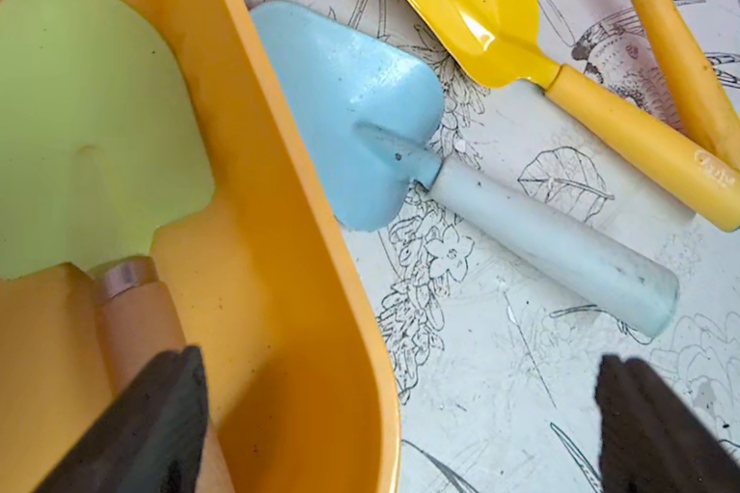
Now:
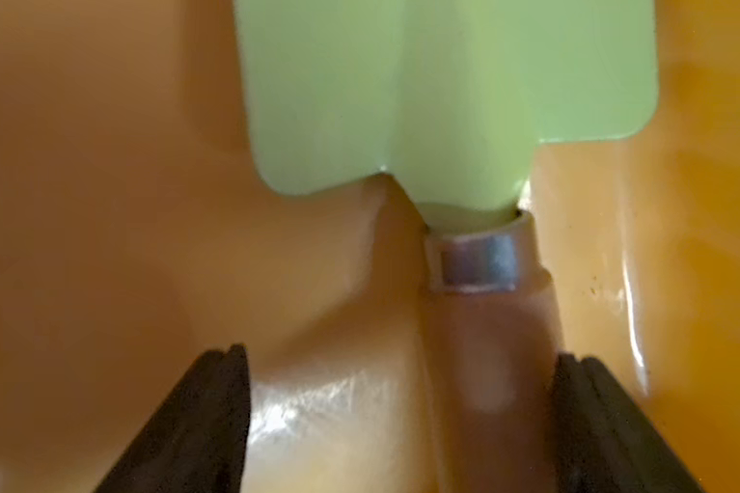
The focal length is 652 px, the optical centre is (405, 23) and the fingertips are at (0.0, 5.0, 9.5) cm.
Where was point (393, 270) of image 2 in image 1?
[80, 307]
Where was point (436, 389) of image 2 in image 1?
[102, 349]
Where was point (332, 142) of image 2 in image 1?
[28, 249]
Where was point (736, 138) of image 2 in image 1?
[247, 187]
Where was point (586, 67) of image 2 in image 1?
[172, 180]
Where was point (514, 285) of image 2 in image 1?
[134, 282]
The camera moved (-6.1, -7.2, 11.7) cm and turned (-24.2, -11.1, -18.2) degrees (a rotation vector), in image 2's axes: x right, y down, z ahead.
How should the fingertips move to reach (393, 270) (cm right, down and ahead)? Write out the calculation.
In image 1: (80, 307)
Lens distortion: small
Without the rotation = (80, 307) rotated by (24.2, 11.1, 18.2) degrees = (217, -71)
Disparity in y = -71 - 270 = -341 px
Pixels from centre = -71 - 23 = -94 px
Depth = (focal length * move down - pixels from centre * move ahead) / disparity = (652 * (-7.2) - (-94) * 11.7) / (-341) = (-4694.4 - (-1099.8)) / (-341) = -3594.6 / (-341) = 10.5 cm
Right of the camera: about -0.2 cm
Down from the camera: about 3.7 cm
From the fingertips = (right, down, depth) - fingertips = (-0.2, 3.7, 10.5) - (0.0, 5.0, 9.5) = (-0.2, -1.3, 1.0) cm
Between the fingers? maybe
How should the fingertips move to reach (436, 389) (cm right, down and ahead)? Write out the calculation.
In image 1: (102, 349)
Lens distortion: small
Without the rotation = (102, 349) rotated by (24.2, 11.1, 18.2) degrees = (229, -31)
Disparity in y = -31 - 389 = -420 px
Pixels from centre = -31 - 23 = -54 px
Depth = (focal length * move down - pixels from centre * move ahead) / disparity = (652 * (-7.2) - (-54) * 11.7) / (-420) = (-4694.4 - (-631.8)) / (-420) = -4062.6 / (-420) = 9.7 cm
Right of the camera: about 0.5 cm
Down from the camera: about 5.1 cm
From the fingertips = (right, down, depth) - fingertips = (0.5, 5.1, 9.7) - (0.0, 5.0, 9.5) = (0.5, 0.1, 0.2) cm
Between the fingers? yes
